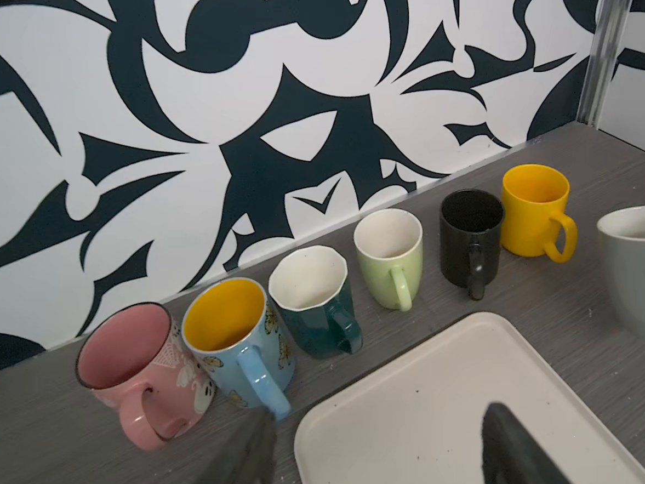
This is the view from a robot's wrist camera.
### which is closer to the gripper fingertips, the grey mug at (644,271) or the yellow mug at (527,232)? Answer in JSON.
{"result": "grey mug"}

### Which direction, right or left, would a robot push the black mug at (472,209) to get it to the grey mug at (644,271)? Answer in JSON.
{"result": "right"}

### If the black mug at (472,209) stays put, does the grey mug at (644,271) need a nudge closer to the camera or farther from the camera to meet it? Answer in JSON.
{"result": "farther"}

